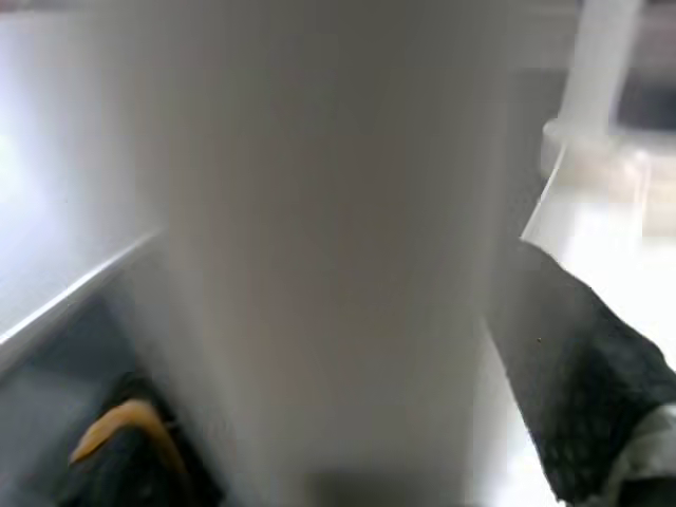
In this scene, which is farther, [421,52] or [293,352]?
[293,352]

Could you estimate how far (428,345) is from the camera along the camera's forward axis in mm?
67

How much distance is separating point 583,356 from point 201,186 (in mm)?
61

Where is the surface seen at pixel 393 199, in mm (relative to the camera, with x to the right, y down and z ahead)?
(7, -6, 52)

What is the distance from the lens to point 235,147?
51mm

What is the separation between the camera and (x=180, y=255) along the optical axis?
0.060 m

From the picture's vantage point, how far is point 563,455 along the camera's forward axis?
0.067m

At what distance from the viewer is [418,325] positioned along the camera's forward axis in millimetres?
65

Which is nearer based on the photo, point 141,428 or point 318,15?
point 318,15

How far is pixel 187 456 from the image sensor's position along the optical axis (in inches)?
2.92

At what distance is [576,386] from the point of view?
0.211ft

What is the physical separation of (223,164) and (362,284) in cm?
2.5

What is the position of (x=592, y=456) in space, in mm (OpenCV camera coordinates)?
(38, 31, 62)

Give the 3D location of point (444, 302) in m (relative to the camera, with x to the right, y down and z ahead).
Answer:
(0.016, 0.008, 0.062)

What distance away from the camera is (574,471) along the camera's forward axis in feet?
0.215

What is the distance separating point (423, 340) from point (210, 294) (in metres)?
0.034

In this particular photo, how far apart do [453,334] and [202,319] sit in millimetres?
40

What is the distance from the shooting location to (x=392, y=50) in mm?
44

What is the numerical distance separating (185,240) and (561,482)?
70mm

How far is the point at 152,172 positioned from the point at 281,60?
0.074 feet

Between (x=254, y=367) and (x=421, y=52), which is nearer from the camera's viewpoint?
(x=421, y=52)
